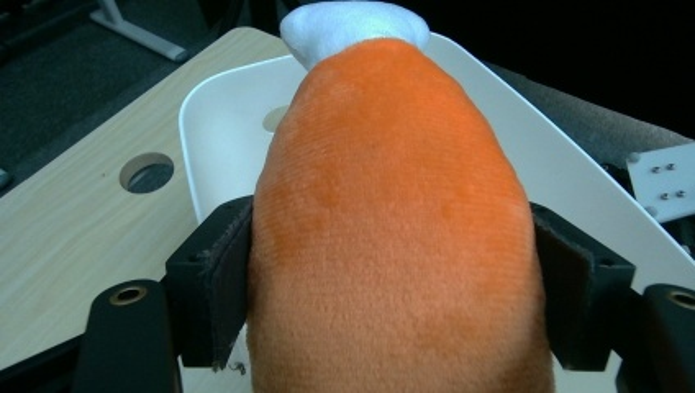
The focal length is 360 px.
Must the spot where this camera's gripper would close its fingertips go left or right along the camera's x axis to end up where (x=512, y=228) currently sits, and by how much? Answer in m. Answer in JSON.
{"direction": "right", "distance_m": 0.024}

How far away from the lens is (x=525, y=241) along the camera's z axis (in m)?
0.075

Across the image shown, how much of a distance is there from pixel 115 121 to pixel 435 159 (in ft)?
1.312

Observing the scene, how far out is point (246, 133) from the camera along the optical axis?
24.3 cm

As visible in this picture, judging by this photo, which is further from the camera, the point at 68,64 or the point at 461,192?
the point at 68,64

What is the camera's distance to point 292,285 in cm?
7.0

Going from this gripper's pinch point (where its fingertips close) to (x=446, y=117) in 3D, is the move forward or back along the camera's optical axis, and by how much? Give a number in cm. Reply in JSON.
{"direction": "back", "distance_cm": 3.3}

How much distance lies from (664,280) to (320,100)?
0.672 ft

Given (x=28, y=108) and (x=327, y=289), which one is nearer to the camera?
(x=327, y=289)

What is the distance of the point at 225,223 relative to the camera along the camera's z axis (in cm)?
7.9

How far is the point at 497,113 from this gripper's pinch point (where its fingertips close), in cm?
16.6

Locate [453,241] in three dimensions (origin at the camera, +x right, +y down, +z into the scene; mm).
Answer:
(20, 9, 68)

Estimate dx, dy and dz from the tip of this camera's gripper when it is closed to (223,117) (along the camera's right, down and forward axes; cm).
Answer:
(-8.6, -5.6, 10.7)

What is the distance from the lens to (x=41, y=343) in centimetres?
25.4

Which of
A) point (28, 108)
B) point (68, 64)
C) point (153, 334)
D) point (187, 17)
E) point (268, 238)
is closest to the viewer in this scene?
point (153, 334)

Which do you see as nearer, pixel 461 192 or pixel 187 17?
pixel 461 192

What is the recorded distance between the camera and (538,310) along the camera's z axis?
72mm

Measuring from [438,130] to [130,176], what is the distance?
1.163 feet

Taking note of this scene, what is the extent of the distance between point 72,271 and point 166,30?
1.470 meters

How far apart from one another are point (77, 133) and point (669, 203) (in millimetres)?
1448

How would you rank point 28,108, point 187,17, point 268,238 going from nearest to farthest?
point 268,238 < point 28,108 < point 187,17

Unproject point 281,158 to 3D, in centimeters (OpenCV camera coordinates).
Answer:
(-1.5, -0.9, 8.3)

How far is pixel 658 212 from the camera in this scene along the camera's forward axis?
0.700 feet

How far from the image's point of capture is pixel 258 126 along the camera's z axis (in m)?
0.245

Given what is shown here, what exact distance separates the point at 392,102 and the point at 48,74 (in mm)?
1684

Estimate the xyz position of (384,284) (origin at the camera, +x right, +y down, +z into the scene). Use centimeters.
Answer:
(0.7, 1.6, 6.5)

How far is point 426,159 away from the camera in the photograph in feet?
0.241
